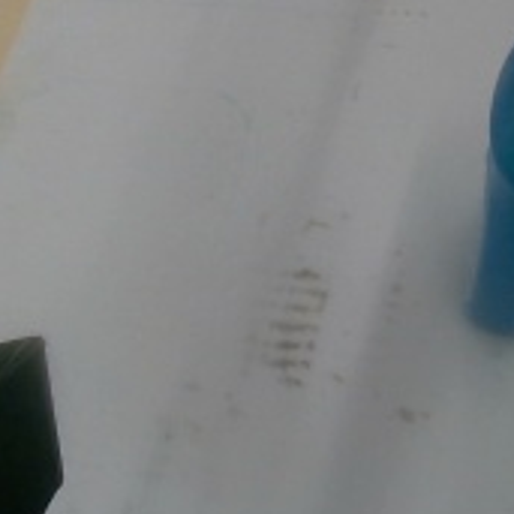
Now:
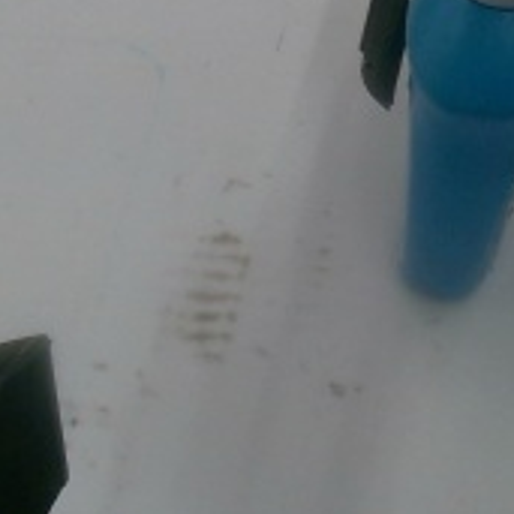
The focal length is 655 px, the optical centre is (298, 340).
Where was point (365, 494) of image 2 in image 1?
[430, 510]
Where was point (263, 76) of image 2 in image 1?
[340, 124]
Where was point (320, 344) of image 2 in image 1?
[390, 372]
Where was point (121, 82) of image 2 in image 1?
[211, 128]
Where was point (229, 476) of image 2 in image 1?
[307, 490]
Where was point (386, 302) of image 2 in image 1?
[451, 336]
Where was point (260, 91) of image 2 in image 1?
[337, 138]
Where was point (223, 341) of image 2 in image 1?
[303, 367]
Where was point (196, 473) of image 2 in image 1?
[278, 486]
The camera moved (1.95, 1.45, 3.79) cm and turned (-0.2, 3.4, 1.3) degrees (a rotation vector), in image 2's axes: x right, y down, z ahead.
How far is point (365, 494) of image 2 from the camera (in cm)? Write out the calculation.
Match in image 1: (430, 510)
Lens distortion: small
With the camera's turn undone = (430, 510) rotated by (0.2, -3.4, -1.3) degrees = (394, 503)
Shift in x = 394 - 365 = 29 px
Pixels from centre = 394 - 298 = 96 px
Depth = (focal length × move right - pixels from centre × move ahead) / shift = (655 × 1.95 - 96 × 3.79) / 29 = (1277.25 - 363.84) / 29 = 913.41 / 29 = 31.5 cm
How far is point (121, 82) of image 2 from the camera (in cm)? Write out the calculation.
Match in image 1: (211, 128)
Lens distortion: small
With the camera's turn undone = (211, 128) rotated by (0.2, -3.4, -1.3) degrees = (166, 126)
Shift in x = 166 - 121 = 45 px
Pixels from centre = 166 - 298 = -132 px
Depth = (focal length × move right - pixels from centre × move ahead) / shift = (655 × 1.95 - (-132) × 3.79) / 45 = (1277.25 - (-500.28)) / 45 = 1777.53 / 45 = 39.5 cm
